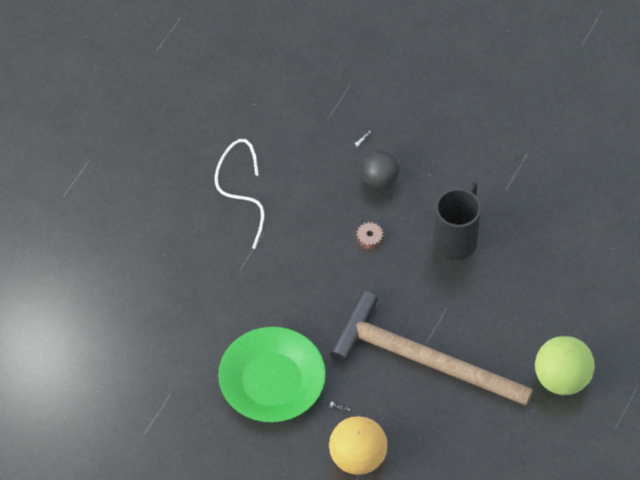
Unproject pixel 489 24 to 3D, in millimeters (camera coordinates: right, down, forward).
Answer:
(268, -341, 3481)

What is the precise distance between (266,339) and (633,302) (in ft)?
1.773

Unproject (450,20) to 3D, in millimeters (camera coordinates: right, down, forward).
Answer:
(207, -348, 3486)

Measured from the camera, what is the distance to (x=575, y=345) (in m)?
3.102

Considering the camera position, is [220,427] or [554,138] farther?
[554,138]

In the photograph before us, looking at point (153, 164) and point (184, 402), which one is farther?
point (153, 164)

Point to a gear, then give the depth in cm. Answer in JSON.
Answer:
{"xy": [365, 237], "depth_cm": 326.5}

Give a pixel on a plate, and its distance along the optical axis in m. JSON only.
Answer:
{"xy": [271, 374], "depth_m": 3.161}

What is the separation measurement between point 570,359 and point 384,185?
41.2cm

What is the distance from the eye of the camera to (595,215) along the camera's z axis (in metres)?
3.298

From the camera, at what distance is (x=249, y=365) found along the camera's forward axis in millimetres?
3169

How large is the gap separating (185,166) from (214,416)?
1.400ft

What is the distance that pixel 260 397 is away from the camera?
3142 millimetres

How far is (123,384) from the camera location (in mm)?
3159

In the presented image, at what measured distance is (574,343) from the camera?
122.24 inches

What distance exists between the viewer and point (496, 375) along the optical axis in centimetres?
313.6

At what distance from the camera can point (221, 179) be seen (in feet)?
10.947

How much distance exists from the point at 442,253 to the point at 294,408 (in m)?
0.337
